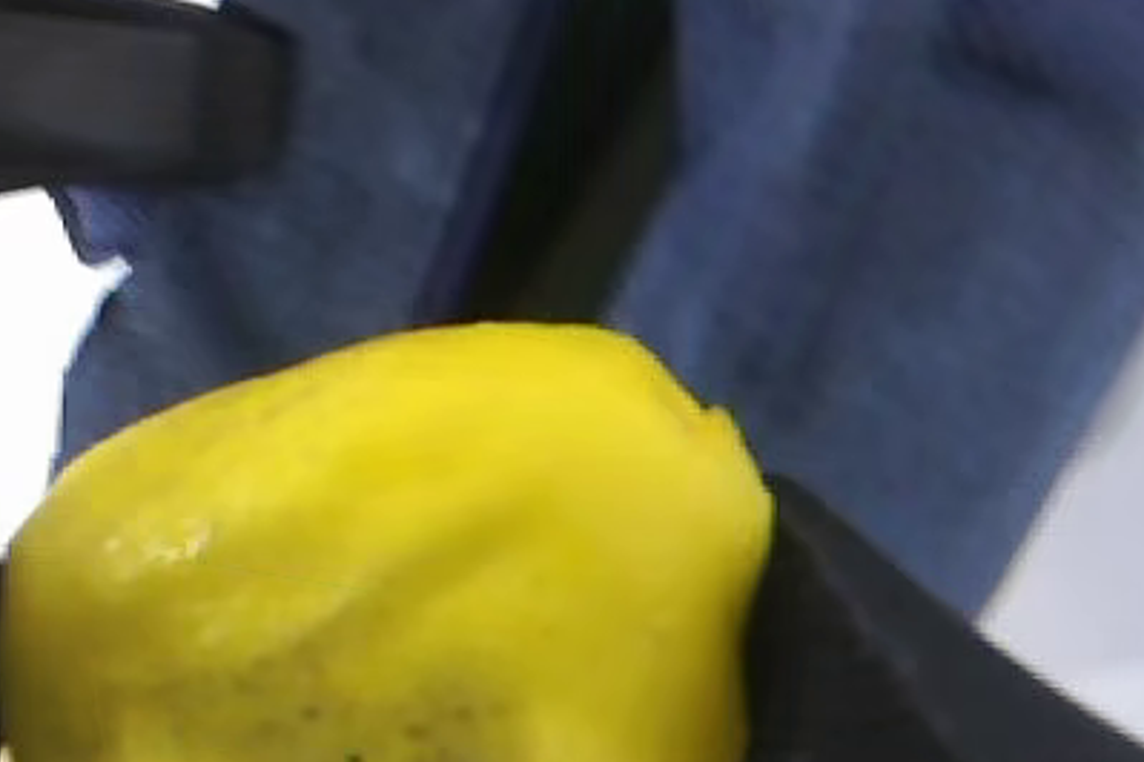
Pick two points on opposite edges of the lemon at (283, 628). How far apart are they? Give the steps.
Physical size: about 5.6 cm
Opposite edges: (1, 646), (751, 600)
Size in the image = sqrt((751 - 1)^2 + (646 - 600)^2) = 751 px
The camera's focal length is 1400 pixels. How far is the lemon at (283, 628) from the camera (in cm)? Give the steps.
Depth = focal length * physical size / size in the image = 1400 * 5.6 / 751 = 10.4 cm
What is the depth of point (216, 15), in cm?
18.7
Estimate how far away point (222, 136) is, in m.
0.189
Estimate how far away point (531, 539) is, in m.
0.102
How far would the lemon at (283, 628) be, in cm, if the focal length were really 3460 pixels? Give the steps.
Depth = focal length * physical size / size in the image = 3460 * 5.6 / 751 = 25.8 cm
